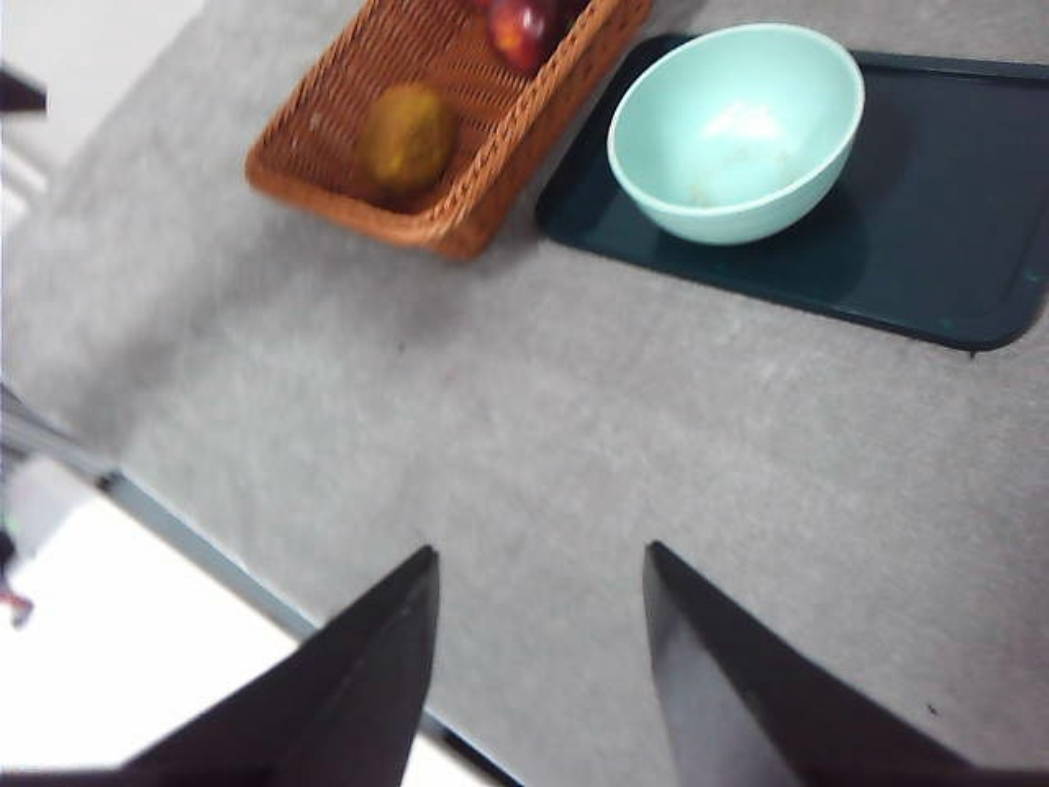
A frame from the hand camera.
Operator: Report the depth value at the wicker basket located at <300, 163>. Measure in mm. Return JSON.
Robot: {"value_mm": 513}
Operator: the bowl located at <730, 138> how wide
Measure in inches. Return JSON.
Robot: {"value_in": 4.7}
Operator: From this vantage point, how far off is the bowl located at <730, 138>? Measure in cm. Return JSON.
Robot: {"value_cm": 41.6}
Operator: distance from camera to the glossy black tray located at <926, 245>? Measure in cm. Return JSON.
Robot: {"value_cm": 35.3}
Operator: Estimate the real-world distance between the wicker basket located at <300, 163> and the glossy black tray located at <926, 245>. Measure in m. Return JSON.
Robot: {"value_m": 0.393}
